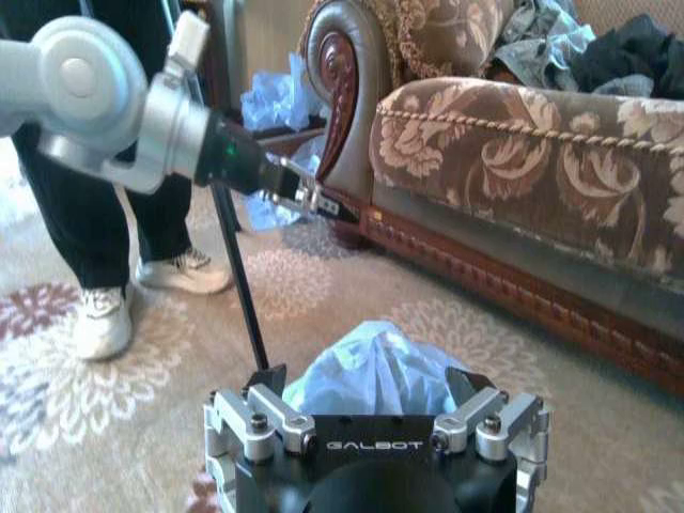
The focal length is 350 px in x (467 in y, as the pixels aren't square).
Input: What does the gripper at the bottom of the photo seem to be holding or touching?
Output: Its jaws are on either side of a pale blue plastic bag, but it's not clear whether they are touching it.
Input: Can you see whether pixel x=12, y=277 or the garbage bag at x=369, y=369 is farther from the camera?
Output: pixel x=12, y=277
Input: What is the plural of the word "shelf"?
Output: The plural of "shelf" is "shelves".
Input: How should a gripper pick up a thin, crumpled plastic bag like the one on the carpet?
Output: Pinch a raised fold of the plastic and lift slowly so it doesn't slip or tear.
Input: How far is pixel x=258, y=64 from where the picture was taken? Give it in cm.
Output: 249.3
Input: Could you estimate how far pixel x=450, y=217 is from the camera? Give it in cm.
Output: 92.1
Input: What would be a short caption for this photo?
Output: Robot gripper in a carpeted living room
